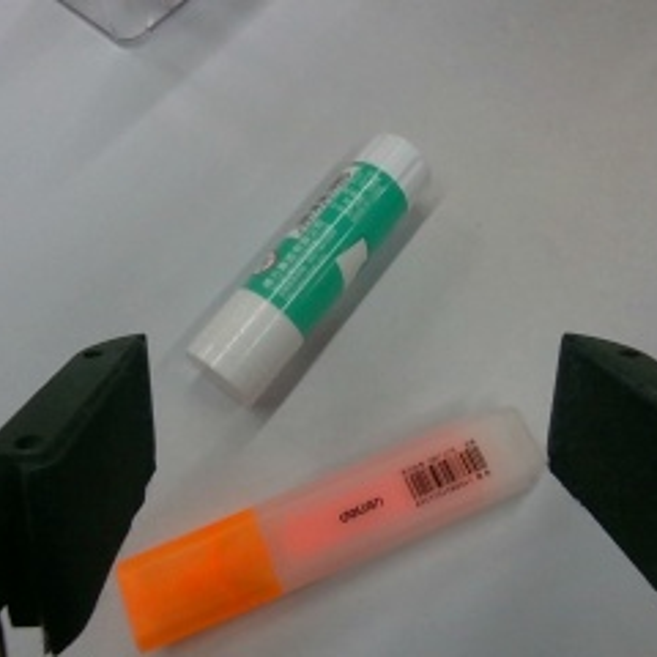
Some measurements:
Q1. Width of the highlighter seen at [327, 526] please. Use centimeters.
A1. approximately 2.3 cm

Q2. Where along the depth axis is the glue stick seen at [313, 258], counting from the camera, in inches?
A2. approximately 6.9 in

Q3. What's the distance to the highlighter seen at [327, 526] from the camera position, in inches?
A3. approximately 6.2 in

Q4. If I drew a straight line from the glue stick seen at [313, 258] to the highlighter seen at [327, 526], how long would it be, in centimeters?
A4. approximately 7.5 cm

